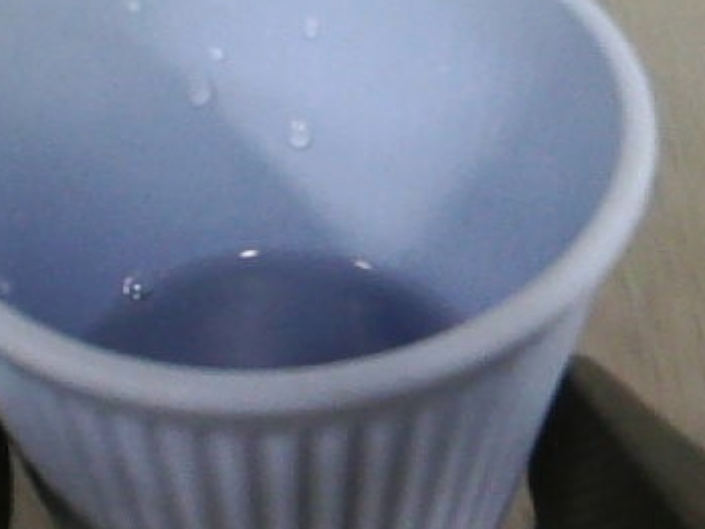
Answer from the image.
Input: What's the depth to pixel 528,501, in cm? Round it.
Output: ~9cm
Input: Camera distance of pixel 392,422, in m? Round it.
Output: ~0.08m
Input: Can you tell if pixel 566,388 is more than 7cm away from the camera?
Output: Yes
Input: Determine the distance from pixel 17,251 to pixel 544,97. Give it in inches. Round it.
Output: ~3in
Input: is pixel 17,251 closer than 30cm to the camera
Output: Yes
